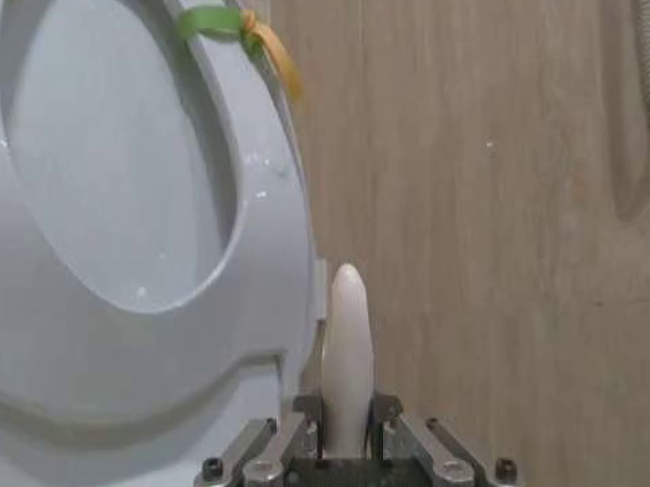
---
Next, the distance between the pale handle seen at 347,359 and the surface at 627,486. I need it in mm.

533

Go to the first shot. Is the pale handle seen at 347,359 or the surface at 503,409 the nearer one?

pale handle seen at 347,359

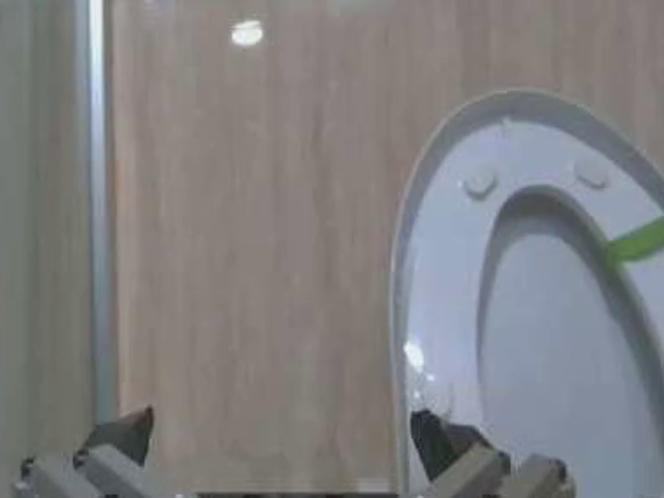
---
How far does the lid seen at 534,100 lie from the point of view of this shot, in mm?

752

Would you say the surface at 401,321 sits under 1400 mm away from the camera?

Yes.

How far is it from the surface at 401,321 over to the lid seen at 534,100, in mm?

287

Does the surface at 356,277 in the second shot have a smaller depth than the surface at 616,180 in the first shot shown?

No.

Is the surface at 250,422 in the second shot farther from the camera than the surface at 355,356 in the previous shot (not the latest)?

Yes.

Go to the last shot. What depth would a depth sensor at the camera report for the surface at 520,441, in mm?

672

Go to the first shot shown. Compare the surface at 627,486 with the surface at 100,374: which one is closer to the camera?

surface at 100,374

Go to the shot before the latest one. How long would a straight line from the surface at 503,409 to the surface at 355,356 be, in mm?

525

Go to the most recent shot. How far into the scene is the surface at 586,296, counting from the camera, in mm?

715

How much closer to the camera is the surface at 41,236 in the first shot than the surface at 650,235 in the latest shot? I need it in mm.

389

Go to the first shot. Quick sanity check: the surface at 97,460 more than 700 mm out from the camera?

No.

